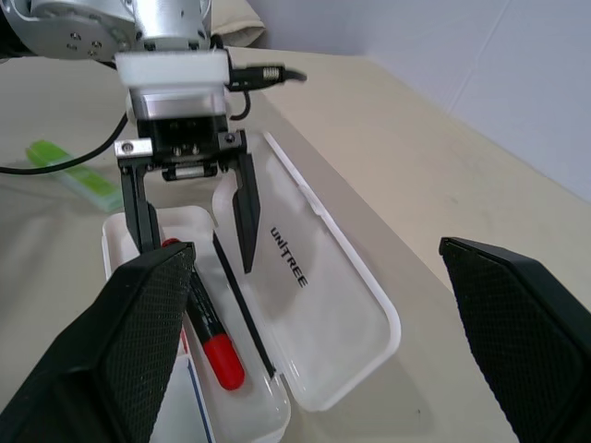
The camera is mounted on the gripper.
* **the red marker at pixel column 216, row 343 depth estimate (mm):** 241
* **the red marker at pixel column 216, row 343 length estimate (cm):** 7.7
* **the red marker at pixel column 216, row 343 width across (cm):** 1.7
